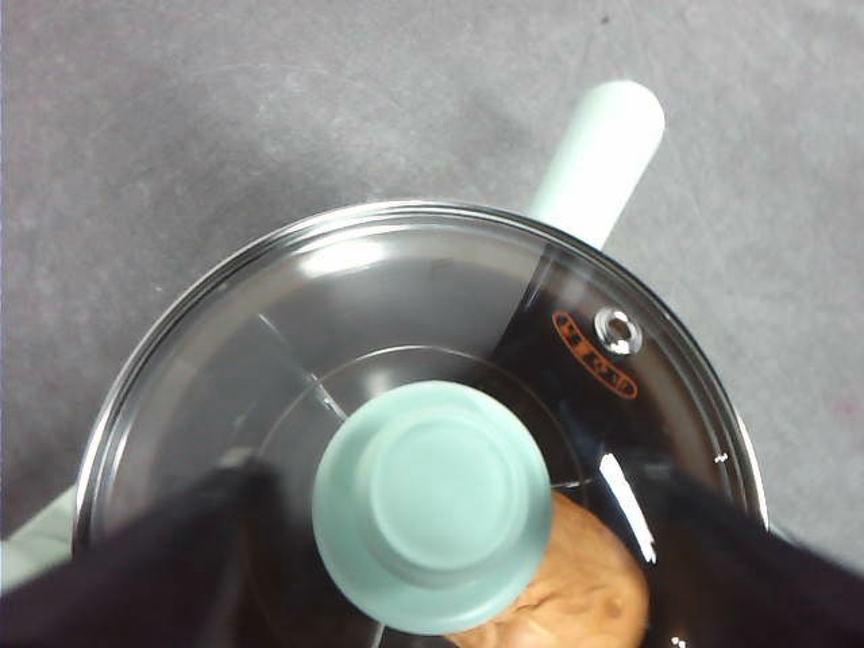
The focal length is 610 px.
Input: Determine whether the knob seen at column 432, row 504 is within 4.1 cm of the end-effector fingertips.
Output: yes
